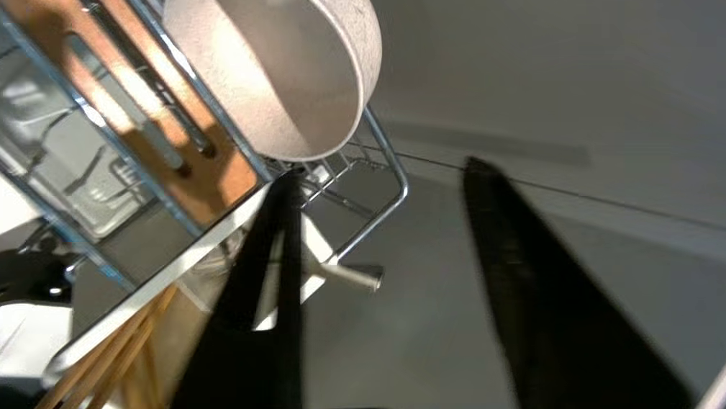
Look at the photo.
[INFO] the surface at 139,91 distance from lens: 230 mm
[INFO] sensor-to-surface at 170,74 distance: 234 mm
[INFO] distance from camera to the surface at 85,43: 215 mm
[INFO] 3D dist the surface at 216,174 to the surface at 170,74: 57 mm
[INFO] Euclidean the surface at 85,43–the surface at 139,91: 31 mm
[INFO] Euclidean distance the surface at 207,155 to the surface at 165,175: 25 mm
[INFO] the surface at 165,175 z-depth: 244 mm
